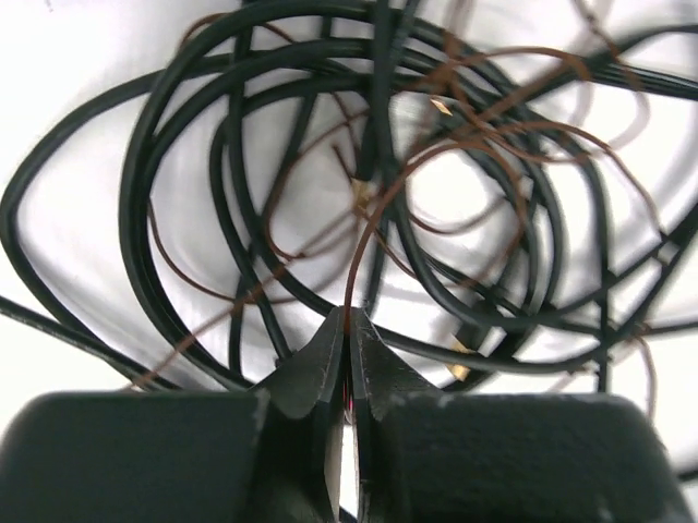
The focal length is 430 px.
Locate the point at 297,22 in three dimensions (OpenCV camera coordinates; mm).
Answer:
(-15, -84, 141)

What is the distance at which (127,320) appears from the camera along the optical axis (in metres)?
0.18

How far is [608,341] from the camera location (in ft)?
0.57

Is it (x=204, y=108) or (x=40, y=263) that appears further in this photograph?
(x=40, y=263)

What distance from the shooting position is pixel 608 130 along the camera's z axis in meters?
0.15

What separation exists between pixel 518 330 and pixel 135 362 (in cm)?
15.7

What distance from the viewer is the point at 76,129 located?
0.15 metres

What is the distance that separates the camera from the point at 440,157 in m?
0.15

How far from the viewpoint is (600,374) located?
0.598ft

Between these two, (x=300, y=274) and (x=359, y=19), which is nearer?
(x=359, y=19)

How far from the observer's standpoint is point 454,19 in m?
0.14

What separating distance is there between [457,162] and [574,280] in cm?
7.1

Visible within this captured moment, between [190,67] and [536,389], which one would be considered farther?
[536,389]

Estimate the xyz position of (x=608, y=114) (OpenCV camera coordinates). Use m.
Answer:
(0.097, -0.057, 0.149)

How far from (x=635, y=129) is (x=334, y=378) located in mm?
147

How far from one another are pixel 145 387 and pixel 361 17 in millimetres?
165

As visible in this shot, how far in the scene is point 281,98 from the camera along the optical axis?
5.63 inches

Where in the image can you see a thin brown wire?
(376, 213)
